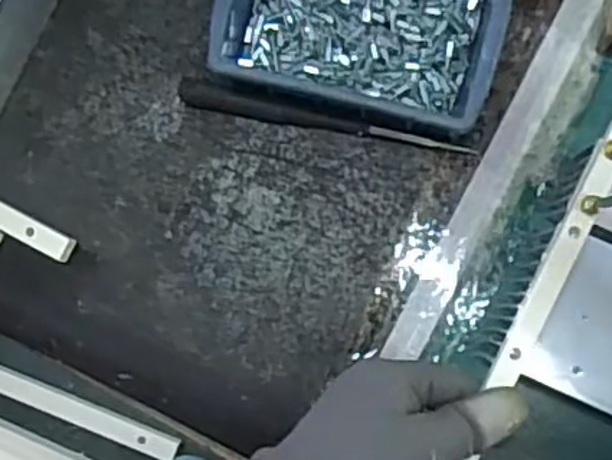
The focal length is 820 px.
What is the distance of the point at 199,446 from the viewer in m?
0.464

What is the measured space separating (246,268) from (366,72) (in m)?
0.129

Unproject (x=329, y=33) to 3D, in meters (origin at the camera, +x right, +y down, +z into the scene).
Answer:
(0.013, -0.109, 0.462)

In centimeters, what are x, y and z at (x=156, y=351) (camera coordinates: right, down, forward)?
(-8.7, 7.0, 47.3)

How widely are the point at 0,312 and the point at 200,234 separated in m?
0.126

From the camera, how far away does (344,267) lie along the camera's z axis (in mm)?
466

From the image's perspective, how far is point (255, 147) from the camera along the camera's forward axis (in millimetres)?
475

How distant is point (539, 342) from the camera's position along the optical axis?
394 mm

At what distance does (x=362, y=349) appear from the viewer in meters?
0.461

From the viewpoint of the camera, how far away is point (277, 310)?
46.8 cm

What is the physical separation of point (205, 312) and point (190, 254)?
0.112 ft

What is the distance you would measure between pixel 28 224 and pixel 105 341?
94 millimetres

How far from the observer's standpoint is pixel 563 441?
452 millimetres

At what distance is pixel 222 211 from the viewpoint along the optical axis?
0.474 meters

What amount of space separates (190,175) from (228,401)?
0.131m

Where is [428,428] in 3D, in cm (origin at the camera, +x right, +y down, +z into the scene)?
(5.4, 8.8, 35.7)

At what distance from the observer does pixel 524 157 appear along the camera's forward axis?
46.0 centimetres

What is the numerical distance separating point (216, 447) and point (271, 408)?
0.134 feet
